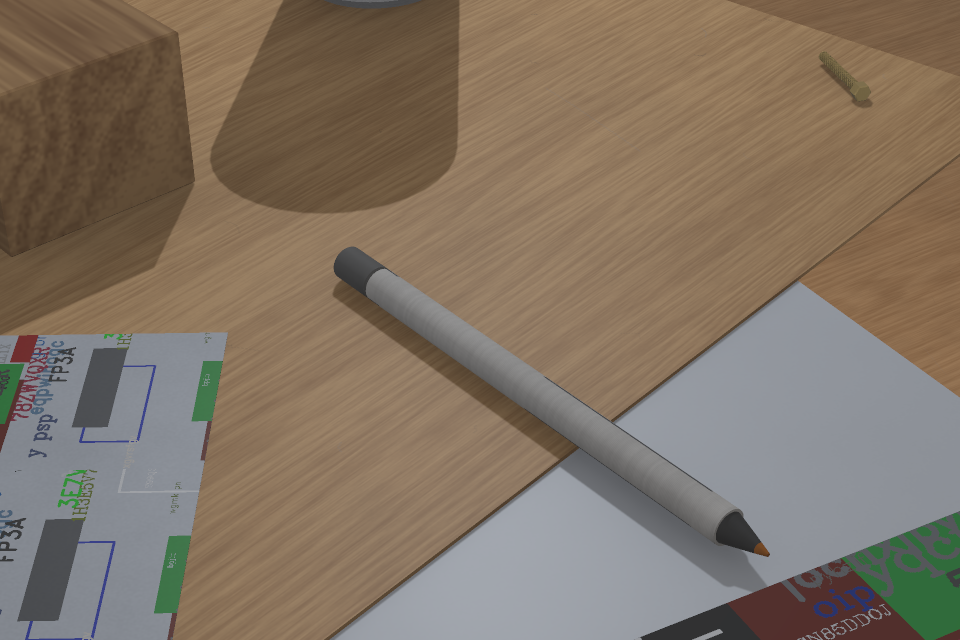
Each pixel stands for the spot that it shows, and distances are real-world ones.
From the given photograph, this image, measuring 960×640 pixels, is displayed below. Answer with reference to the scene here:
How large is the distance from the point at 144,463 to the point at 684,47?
0.235m

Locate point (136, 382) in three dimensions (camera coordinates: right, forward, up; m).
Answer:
(-0.077, 0.423, -0.014)

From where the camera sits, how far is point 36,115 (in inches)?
17.87

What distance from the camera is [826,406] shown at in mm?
415

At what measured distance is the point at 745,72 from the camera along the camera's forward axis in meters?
0.544

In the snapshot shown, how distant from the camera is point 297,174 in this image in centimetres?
49.9

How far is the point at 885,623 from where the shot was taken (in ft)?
0.985

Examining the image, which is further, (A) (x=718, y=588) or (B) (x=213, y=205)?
(B) (x=213, y=205)

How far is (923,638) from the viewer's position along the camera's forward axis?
11.71 inches

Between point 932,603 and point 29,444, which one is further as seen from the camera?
point 29,444

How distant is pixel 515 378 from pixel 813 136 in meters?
0.146

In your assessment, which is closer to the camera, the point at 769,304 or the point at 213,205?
the point at 769,304

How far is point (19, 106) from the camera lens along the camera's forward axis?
1.475ft

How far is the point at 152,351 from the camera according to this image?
1.420 feet

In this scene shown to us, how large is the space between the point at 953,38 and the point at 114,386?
1878 millimetres

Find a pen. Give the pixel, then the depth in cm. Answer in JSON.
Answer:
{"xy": [551, 404], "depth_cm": 40.2}

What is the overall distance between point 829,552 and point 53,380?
0.176 metres

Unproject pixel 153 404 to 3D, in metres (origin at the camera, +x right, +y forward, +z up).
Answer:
(-0.072, 0.416, -0.019)
